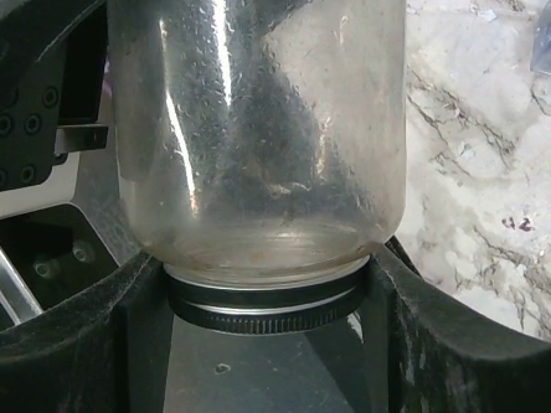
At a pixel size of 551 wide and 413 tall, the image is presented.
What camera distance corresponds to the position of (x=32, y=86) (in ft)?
0.434

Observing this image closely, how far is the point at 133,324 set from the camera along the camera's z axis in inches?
4.25

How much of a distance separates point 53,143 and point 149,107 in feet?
0.194

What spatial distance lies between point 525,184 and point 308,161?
28.4 cm

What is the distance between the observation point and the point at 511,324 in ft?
0.261

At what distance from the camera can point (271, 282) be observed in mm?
113

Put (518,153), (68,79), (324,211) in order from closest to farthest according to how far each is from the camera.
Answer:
(324,211) → (68,79) → (518,153)

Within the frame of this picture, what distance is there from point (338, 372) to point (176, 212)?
402 mm

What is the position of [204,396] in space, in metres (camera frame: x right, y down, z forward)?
(-0.084, 0.225, 0.593)

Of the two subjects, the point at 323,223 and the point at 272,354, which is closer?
the point at 323,223

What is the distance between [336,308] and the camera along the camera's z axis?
0.119 m

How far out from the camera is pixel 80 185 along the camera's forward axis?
62.1 cm

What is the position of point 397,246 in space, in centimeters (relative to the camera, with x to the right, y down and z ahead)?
(10.2, 3.3, 40.3)

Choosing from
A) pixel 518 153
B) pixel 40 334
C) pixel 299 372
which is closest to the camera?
pixel 40 334

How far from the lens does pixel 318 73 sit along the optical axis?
0.102 meters

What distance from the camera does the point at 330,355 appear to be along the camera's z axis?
47.2 centimetres

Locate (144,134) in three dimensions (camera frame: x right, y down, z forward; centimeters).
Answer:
(-2.9, -1.6, 10.9)

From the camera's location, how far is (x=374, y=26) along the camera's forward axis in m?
0.104

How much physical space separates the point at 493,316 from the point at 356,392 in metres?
0.412

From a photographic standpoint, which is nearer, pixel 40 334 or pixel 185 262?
pixel 40 334

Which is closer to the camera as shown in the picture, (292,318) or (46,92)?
(292,318)

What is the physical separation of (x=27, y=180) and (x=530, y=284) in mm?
341

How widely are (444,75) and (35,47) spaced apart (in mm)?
312
